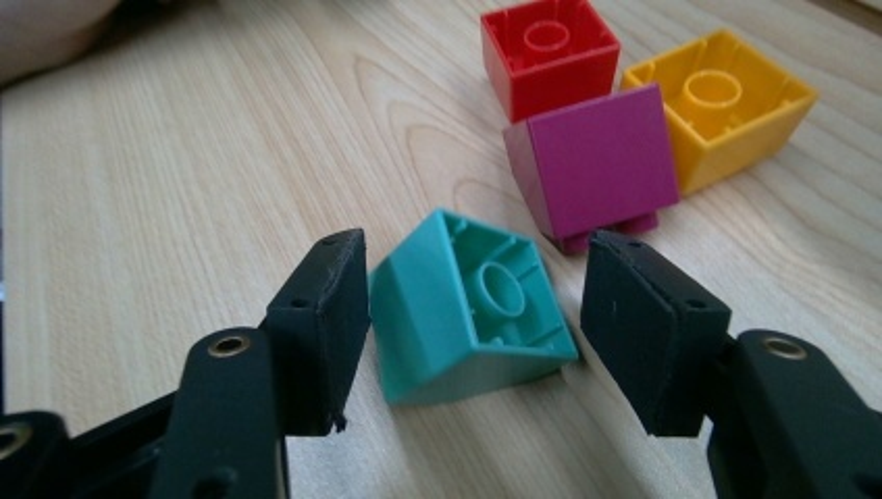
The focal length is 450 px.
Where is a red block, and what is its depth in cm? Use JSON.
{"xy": [546, 55], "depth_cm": 12.9}
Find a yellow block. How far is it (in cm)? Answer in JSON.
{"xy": [716, 107], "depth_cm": 10.8}
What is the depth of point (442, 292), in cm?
8.5
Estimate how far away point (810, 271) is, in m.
0.106
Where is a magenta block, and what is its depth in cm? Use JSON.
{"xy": [598, 159], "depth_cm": 10.3}
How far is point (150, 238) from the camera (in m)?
0.144
